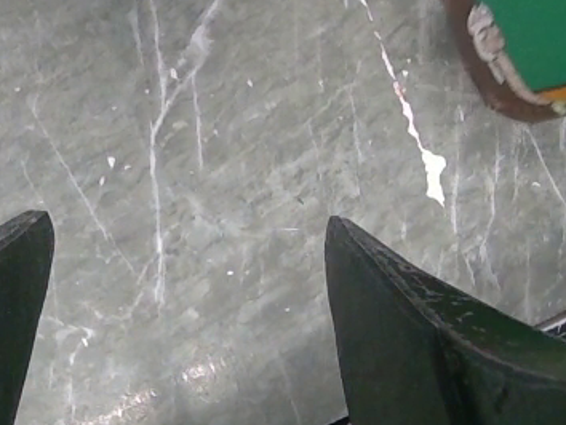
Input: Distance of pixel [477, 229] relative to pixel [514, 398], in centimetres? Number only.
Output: 40.7
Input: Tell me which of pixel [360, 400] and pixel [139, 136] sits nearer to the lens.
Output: pixel [360, 400]
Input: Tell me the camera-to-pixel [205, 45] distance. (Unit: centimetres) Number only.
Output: 38.7
